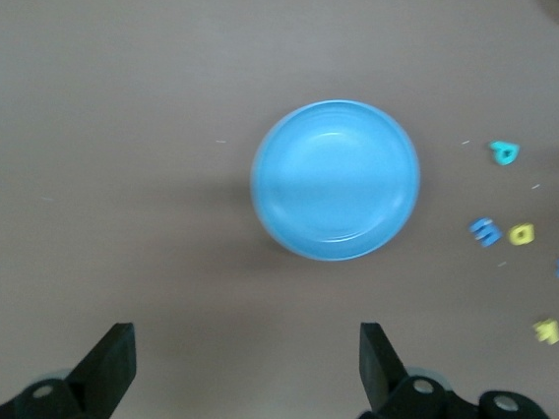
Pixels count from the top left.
the blue plate at pixel (336,177) physical width ... 201 mm
